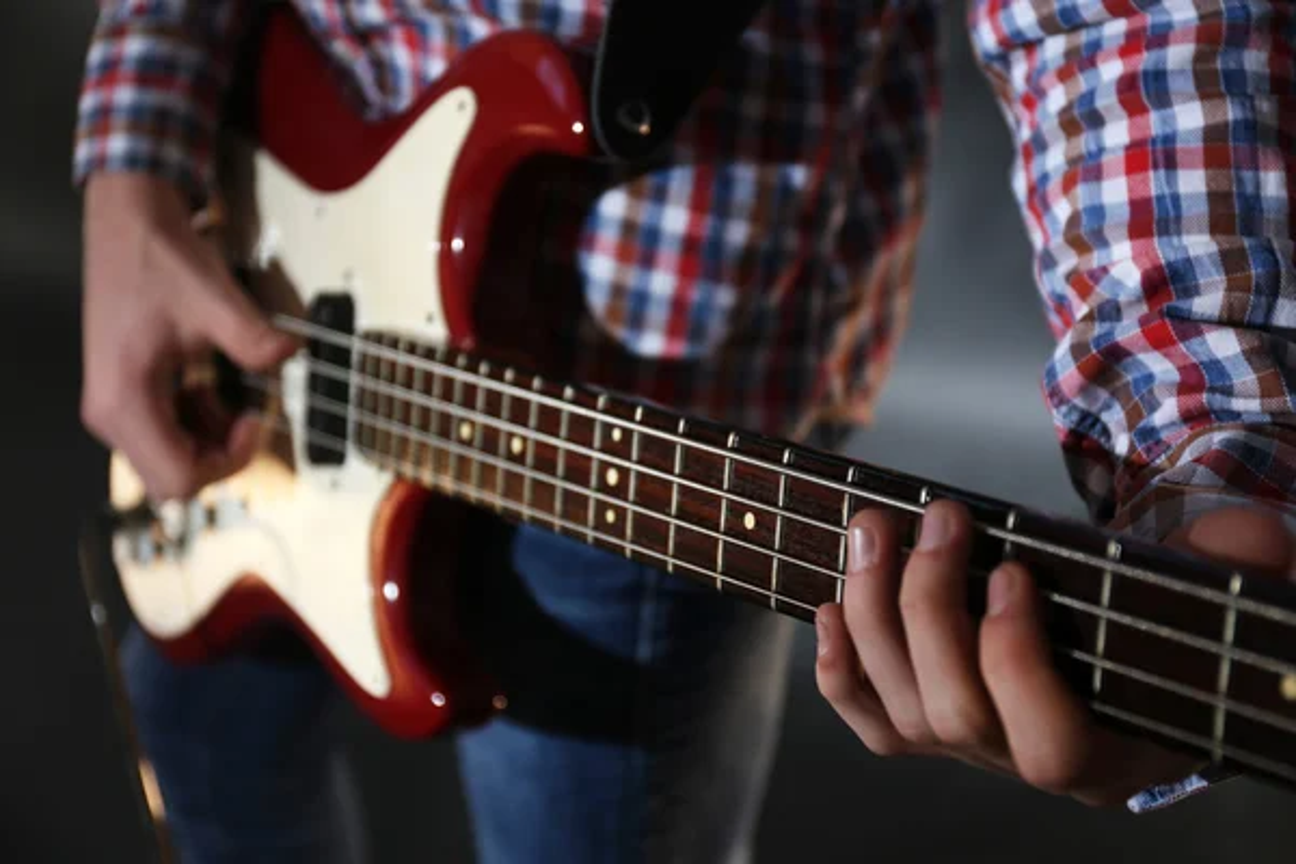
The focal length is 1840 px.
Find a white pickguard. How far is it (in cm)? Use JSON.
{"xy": [316, 500], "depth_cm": 83.6}
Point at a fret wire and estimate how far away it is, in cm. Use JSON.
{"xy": [1225, 668], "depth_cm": 53.3}
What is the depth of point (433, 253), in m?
0.768
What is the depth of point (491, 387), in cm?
72.3
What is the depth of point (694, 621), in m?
0.790
